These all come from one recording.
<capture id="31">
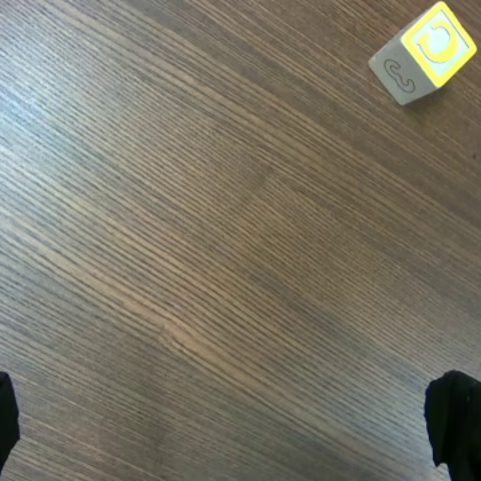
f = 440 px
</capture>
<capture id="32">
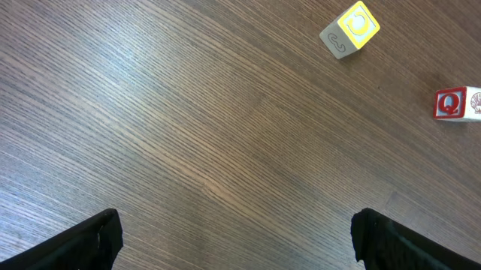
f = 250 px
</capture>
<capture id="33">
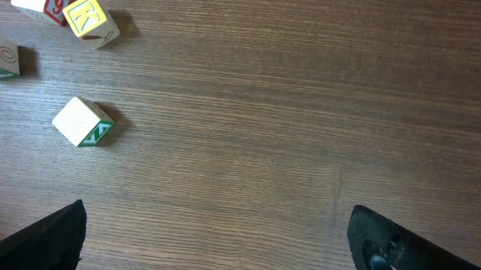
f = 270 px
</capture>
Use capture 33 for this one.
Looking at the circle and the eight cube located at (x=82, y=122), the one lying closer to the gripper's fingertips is the eight cube.
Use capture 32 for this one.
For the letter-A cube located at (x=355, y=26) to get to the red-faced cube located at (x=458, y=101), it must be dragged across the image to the right.
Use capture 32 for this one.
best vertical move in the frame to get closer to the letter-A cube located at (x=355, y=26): up
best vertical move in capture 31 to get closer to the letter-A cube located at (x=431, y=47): up
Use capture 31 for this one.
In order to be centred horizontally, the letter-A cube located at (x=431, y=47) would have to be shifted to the left.
